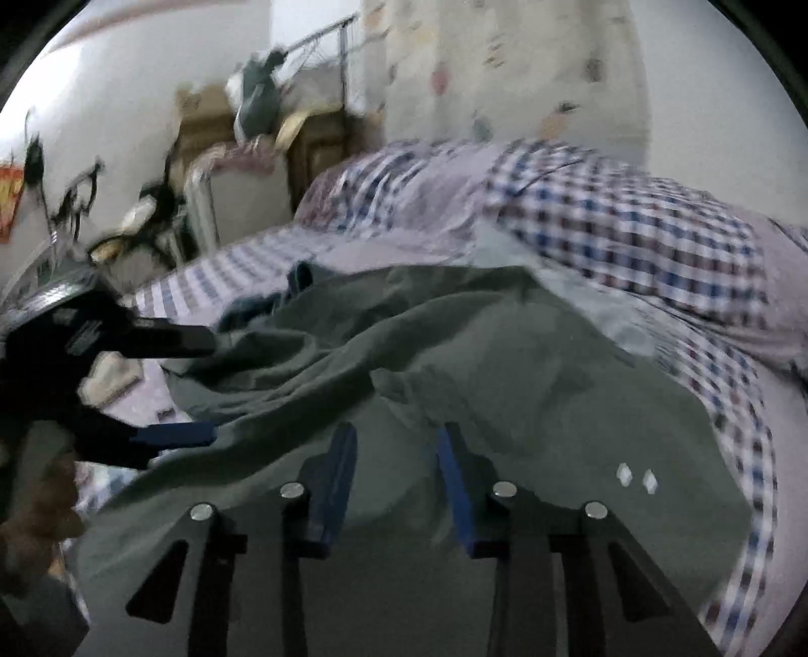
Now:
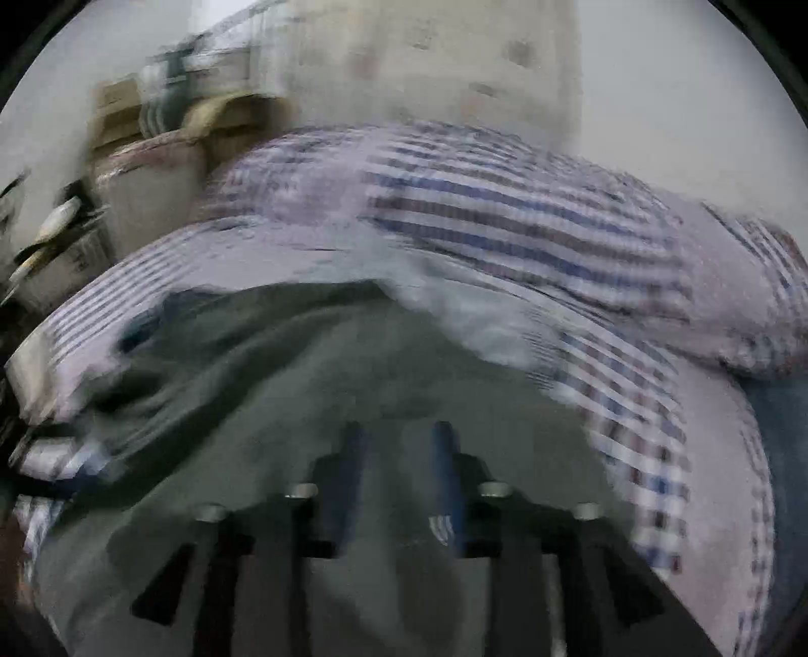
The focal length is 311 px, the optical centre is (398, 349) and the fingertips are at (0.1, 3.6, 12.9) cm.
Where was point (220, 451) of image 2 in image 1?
[370, 419]
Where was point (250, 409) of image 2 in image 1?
[408, 375]
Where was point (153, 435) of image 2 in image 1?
[284, 399]
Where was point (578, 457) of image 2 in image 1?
[701, 440]
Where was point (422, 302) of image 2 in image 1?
[563, 294]
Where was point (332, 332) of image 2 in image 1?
[487, 310]
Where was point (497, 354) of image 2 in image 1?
[627, 344]
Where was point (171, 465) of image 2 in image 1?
[308, 432]
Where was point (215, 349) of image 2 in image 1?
[360, 319]
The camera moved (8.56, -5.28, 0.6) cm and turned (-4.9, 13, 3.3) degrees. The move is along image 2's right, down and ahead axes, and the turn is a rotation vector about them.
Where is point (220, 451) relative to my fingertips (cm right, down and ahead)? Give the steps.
Match in image 1: (370, 419)
Lens distortion: too large to triangulate
Depth ≈ 22.9 cm
Right of the camera ≈ -15.6 cm
Down from the camera ≈ 8.9 cm
From the fingertips = (right, down, depth) − fingertips = (-15.6, 8.9, 22.9) − (0.1, 3.6, 12.9) = (-15.7, 5.3, 10.0) cm
Between the fingers? no
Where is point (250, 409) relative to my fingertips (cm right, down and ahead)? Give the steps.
Match in image 1: (408, 375)
Lens distortion: too large to triangulate
Depth ≈ 25.2 cm
Right of the camera ≈ -13.3 cm
Down from the camera ≈ 5.3 cm
From the fingertips = (right, down, depth) − fingertips = (-13.3, 5.3, 25.2) − (0.1, 3.6, 12.9) = (-13.4, 1.7, 12.3) cm
Between the fingers? no
